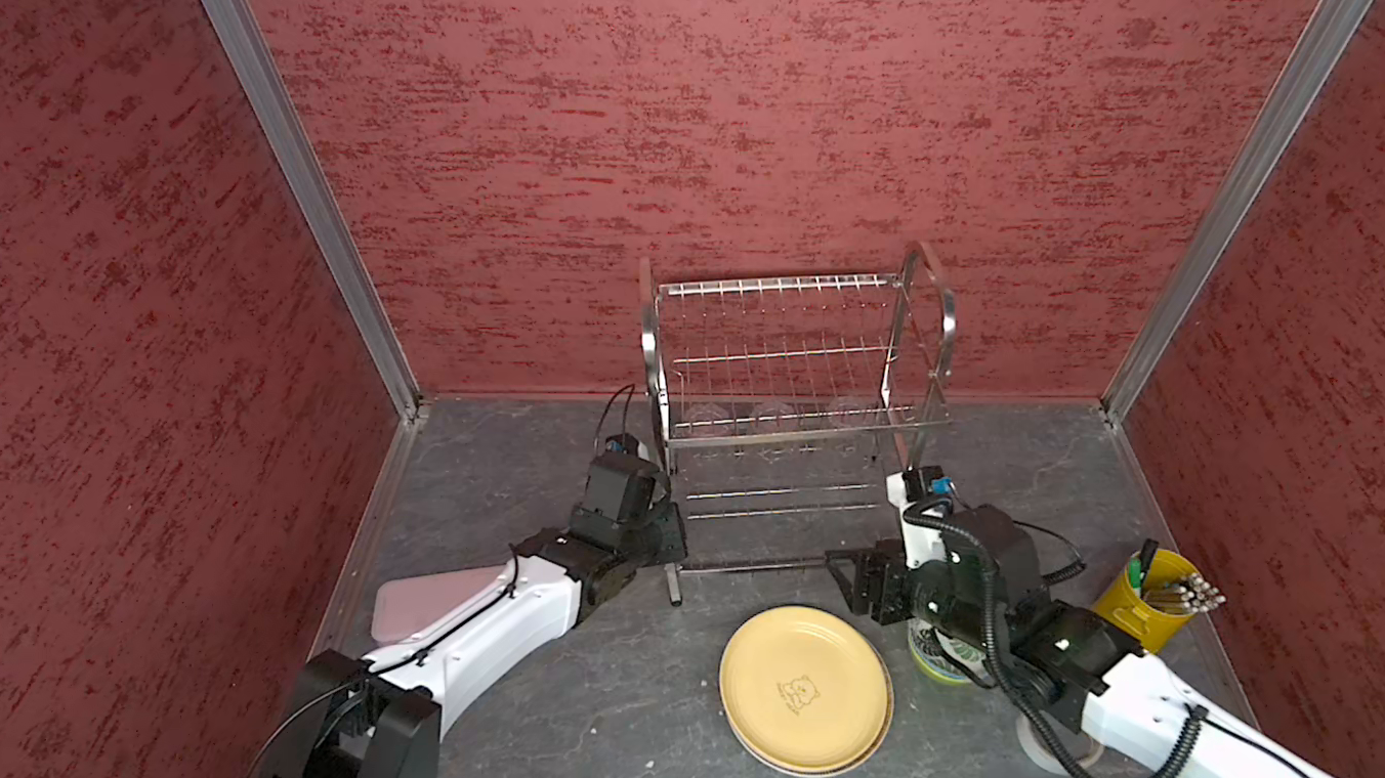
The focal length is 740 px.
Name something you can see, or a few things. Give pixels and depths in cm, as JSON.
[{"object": "chrome two-tier dish rack", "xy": [782, 446], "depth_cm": 104.4}, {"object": "yellow bear plate", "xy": [803, 691], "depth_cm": 88.6}]
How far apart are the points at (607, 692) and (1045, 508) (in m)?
0.68
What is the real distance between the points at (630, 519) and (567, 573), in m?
0.11
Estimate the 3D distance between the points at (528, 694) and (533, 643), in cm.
37.3
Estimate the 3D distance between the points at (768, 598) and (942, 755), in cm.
28.9
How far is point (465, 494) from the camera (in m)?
1.11
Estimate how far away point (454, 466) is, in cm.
114.8
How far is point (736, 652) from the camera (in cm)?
89.4
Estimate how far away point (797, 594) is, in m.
1.01
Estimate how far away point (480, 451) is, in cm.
116.6
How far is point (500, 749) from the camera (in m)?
0.87
